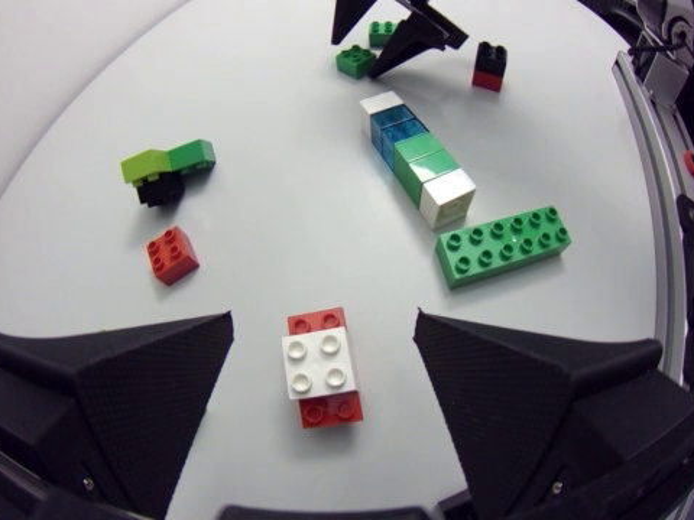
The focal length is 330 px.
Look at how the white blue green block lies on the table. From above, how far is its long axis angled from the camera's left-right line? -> around 66 deg
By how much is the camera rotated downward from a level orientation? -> around 65 deg
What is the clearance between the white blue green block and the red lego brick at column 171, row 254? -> around 6 in
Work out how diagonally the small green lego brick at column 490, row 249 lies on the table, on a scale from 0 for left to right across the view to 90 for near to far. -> around 12 deg
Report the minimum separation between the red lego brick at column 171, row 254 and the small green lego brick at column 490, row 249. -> around 7 in
